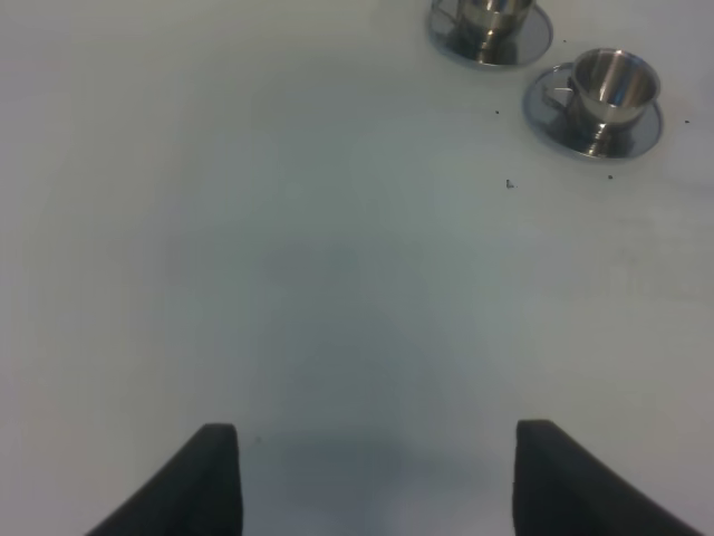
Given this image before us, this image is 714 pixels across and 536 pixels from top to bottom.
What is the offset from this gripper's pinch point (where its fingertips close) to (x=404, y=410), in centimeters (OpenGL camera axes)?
(2.0, -4.8, -26.1)

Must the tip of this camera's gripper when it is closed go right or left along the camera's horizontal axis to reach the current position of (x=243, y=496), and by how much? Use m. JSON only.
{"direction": "left", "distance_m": 0.066}

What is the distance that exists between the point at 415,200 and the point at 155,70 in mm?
232

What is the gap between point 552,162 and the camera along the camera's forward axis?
19.54 inches

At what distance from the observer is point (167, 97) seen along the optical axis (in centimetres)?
51.4

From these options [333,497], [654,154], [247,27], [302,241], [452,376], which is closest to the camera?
[333,497]

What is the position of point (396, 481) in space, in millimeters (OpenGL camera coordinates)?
(18, -112, -362)

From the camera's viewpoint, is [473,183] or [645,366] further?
[473,183]

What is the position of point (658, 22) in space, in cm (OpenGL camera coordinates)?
(25.6, 21.6, -59.1)

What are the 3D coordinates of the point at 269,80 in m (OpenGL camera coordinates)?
(-0.073, 0.149, -0.530)

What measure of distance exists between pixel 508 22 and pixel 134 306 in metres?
0.357

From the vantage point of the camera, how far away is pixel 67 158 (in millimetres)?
477

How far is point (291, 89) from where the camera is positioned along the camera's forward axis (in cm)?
52.5

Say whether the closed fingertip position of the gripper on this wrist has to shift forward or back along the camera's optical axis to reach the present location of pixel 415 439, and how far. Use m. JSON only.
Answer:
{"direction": "forward", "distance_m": 0.252}

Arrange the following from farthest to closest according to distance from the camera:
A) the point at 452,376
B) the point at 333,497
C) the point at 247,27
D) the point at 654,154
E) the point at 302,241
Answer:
the point at 247,27
the point at 654,154
the point at 302,241
the point at 452,376
the point at 333,497

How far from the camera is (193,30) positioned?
0.557m

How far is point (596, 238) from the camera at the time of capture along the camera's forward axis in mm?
459

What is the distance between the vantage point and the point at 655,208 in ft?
1.560

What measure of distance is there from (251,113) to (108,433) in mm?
255

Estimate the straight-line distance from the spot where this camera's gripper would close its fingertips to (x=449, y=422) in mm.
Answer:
267

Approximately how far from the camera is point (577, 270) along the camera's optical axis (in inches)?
17.46

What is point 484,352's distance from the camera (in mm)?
407

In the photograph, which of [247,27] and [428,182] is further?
[247,27]

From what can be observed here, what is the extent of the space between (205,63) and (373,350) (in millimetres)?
281

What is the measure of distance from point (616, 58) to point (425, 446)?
31.8 cm

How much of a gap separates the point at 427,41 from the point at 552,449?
1.666ft
